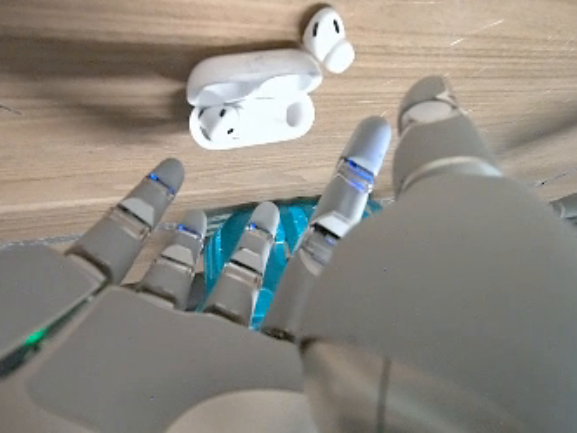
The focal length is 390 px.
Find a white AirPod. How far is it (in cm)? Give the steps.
Position in the image: (329, 46)
Edge pixels: (310, 19), (352, 61)
Apparent size = sqrt((352 - 310)^2 + (61 - 19)^2) = 59 px
Actual size ≈ 2.3 cm
Depth = focal length * actual size / apparent size = 390 * 2.3 / 59 = 15.2 cm
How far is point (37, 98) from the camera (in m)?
0.166
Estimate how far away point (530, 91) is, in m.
0.271
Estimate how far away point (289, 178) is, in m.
0.326
